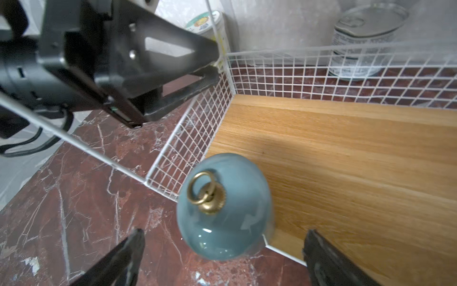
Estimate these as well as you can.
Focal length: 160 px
Work out where to send the fingers, relative to themselves, to reach the silver can. (Unit: cm) A rough figure will do.
=> 18cm right, then 12cm up, then 19cm forward
